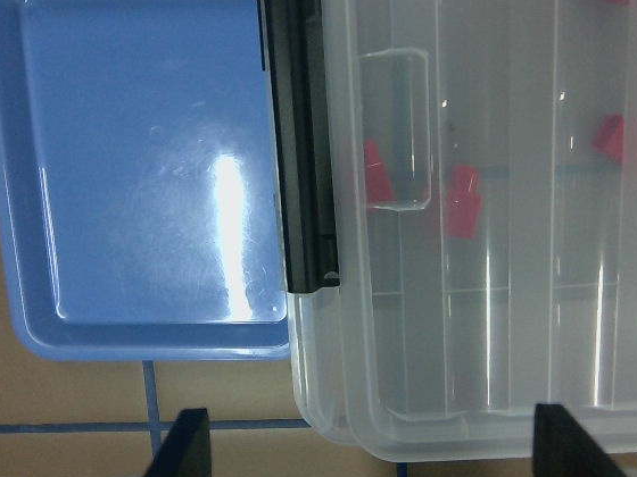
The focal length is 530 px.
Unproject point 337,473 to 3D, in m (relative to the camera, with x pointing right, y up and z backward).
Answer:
(0.018, -0.229, -0.518)

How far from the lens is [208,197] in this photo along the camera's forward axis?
1.501ft

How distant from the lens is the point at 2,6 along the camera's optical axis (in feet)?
1.35

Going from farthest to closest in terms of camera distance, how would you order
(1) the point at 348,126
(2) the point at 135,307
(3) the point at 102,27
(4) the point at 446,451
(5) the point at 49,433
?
(5) the point at 49,433 > (2) the point at 135,307 > (3) the point at 102,27 > (4) the point at 446,451 > (1) the point at 348,126

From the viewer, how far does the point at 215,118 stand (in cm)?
44.2

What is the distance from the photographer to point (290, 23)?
0.26m

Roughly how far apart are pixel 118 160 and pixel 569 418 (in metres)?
0.41

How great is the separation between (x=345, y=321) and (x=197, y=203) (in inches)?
8.54

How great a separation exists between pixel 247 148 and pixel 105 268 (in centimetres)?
16.9

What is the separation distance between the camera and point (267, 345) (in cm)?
46.9

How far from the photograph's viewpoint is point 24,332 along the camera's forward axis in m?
0.46

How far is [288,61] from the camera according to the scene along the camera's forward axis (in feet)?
0.86

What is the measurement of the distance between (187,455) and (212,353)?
0.35 metres

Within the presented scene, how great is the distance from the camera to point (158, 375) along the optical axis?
499mm

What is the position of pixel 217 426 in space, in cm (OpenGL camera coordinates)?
(-9.6, -18.0, -51.1)

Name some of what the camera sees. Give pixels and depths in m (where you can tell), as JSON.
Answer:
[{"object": "clip", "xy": [302, 124], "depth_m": 0.271}, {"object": "red block", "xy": [461, 199]}, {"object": "tray", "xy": [131, 181], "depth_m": 0.457}]

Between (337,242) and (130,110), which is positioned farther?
(130,110)

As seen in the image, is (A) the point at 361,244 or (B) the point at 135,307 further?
(B) the point at 135,307
